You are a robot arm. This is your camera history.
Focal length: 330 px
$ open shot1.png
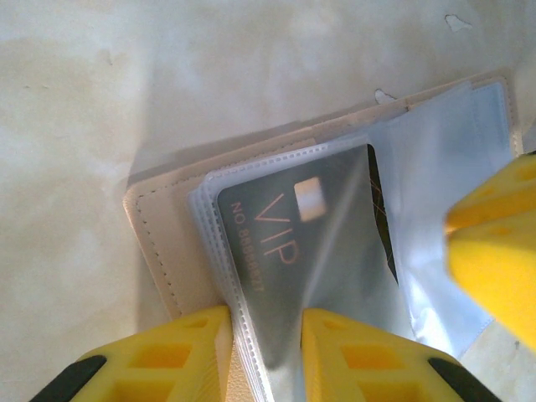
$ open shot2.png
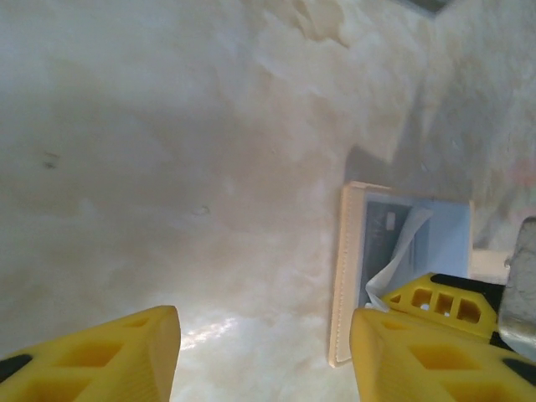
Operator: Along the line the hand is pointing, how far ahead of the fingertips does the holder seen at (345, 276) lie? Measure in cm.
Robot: Close to 8.2 cm.
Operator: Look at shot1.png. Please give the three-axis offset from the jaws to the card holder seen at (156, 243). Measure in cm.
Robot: I'd say 2.9 cm left, 2.4 cm up and 0.5 cm forward.
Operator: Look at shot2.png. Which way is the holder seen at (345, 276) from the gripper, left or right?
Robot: Confirmed: right.
